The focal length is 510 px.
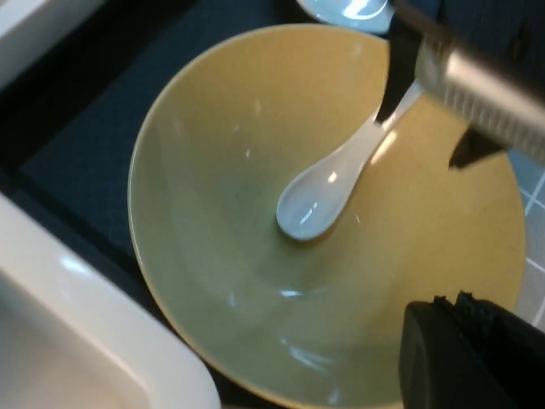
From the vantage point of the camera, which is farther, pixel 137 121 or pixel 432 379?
pixel 137 121

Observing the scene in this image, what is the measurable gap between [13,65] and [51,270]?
18.8cm

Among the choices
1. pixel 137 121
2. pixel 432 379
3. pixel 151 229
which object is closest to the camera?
pixel 432 379

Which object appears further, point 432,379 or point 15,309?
point 15,309

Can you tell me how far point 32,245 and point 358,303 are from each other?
0.622ft

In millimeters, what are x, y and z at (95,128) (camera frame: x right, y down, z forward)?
(-127, -55, 366)

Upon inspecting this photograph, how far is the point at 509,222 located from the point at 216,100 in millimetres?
178

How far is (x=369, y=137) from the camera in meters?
0.333

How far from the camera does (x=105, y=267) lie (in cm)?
31.1

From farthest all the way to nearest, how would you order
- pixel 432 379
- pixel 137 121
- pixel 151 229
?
1. pixel 137 121
2. pixel 151 229
3. pixel 432 379

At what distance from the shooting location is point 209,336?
0.820 feet

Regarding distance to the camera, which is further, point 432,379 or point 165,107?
point 165,107

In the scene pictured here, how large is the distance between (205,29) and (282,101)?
130mm

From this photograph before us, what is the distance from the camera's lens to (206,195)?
1.017 ft

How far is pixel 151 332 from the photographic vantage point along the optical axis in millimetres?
185

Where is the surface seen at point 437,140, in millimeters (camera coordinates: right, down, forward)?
(101, -39, 318)

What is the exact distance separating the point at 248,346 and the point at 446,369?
18.6cm

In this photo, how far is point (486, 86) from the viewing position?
144 millimetres

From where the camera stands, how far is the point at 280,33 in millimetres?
311

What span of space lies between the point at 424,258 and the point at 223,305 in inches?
4.79

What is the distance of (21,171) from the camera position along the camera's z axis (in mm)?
343

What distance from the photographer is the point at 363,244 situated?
330mm

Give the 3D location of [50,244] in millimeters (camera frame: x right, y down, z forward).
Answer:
(-84, 15, 191)
